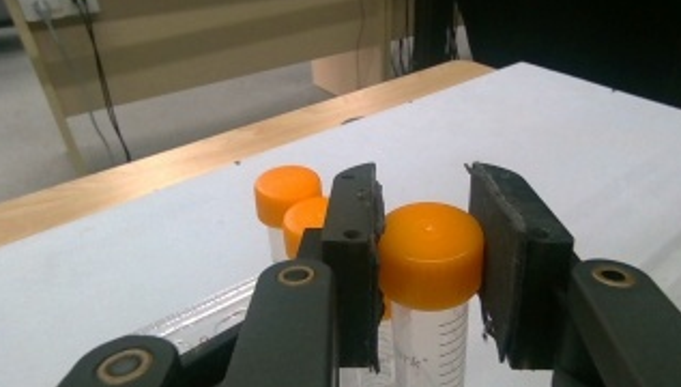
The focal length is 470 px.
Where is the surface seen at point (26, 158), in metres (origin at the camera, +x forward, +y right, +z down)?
(1.983, -1.267, -0.143)

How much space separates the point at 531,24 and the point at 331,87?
1.207m

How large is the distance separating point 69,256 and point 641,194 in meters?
0.404

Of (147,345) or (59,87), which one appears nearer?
(147,345)

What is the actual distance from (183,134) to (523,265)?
2.122 m

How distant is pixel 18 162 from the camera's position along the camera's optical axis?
6.401 feet

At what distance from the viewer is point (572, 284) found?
68mm

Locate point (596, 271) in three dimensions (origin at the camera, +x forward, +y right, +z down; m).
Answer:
(0.069, 0.039, 0.012)

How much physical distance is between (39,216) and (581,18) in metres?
1.217

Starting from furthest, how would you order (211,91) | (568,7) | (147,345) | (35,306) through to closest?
(211,91), (568,7), (35,306), (147,345)

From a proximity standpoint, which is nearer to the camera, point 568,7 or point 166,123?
point 568,7

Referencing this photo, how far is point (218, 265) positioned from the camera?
0.976 feet

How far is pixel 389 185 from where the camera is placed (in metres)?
0.364

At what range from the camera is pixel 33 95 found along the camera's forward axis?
259.4 centimetres

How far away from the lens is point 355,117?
1.700ft

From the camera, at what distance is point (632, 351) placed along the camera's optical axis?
0.052 meters

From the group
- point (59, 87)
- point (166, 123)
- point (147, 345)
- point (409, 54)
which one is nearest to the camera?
point (147, 345)

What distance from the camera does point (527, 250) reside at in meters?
0.073

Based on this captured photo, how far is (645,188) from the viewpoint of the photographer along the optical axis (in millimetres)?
342

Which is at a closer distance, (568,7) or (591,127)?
(591,127)

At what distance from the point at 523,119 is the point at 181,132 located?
73.33 inches

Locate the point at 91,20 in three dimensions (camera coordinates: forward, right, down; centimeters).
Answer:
(131.5, -67.2, -46.9)

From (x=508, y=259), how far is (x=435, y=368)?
0.029 meters
